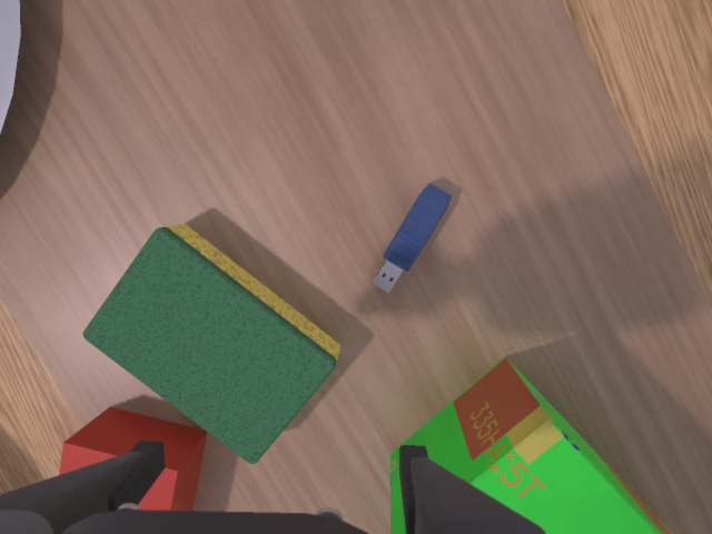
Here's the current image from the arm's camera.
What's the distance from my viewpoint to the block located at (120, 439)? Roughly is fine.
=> 205 millimetres
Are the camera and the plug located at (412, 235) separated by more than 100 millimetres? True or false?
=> True
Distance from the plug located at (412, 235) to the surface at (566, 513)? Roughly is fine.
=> 112 millimetres
